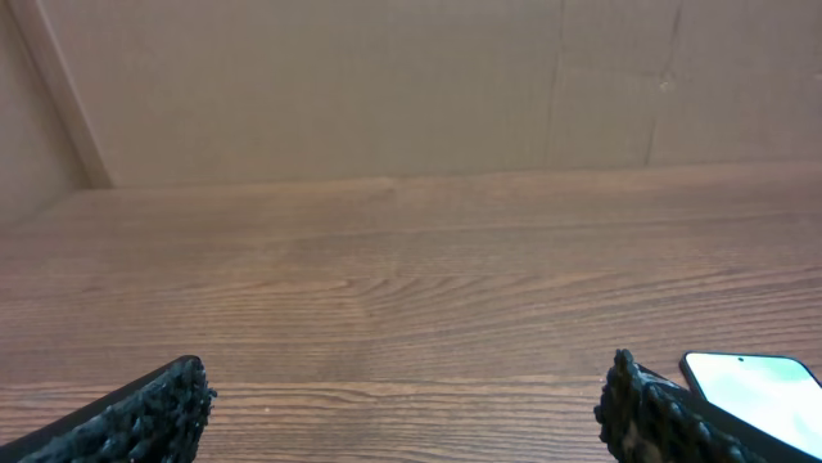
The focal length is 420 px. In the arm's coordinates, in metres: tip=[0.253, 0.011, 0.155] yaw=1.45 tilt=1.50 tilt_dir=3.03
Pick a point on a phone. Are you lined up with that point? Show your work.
Phone: pixel (763, 387)
Where the gripper would land if it went straight down: below the image
Offset right in the image ≈ 0.220 m
Offset up in the image ≈ 0.115 m
Image right, in the arm's axes = (cos(yaw), sin(yaw)) = (cos(1.45), sin(1.45)) = (0.121, 0.993)
Image up, in the arm's axes = (-sin(yaw), cos(yaw)) = (-0.993, 0.121)
Move = offset right × image right + offset up × image up = 0.220 × (0.121, 0.993) + 0.115 × (-0.993, 0.121) = (-0.088, 0.232) m
Goal = tip + move = (0.253, 0.011) + (-0.088, 0.232) = (0.165, 0.243) m
Distance to move = √((-0.088)² + 0.232²) = 0.248 m
Lined up (within 0.02 m)? 0.248 ≥ 0.02, so no
